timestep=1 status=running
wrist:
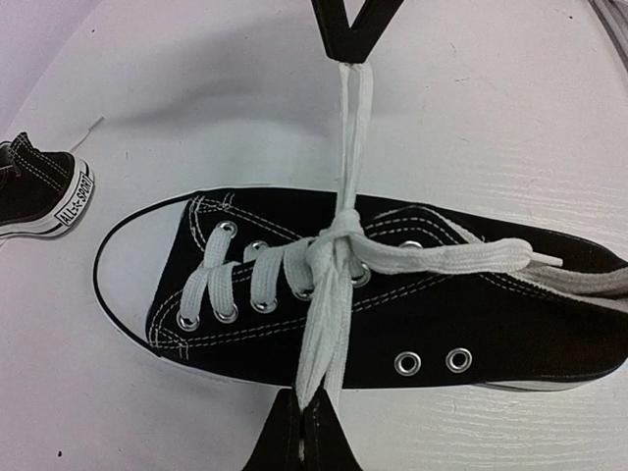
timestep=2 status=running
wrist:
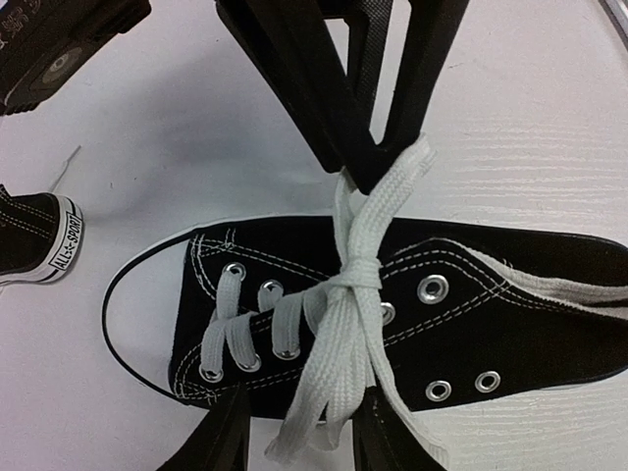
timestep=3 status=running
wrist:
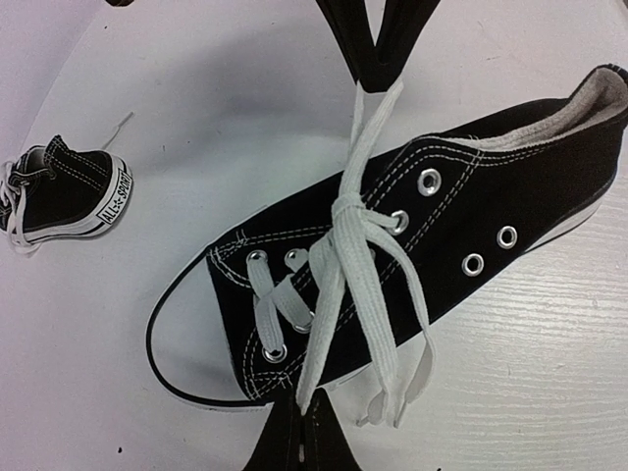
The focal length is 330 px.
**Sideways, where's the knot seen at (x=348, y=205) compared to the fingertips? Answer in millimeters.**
right by 13

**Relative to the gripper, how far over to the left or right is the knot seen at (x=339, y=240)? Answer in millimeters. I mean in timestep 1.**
right by 9

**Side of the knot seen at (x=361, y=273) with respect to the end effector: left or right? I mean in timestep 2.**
right

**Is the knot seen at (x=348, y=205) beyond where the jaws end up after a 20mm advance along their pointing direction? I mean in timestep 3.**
yes

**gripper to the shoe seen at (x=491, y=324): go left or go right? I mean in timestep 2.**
right

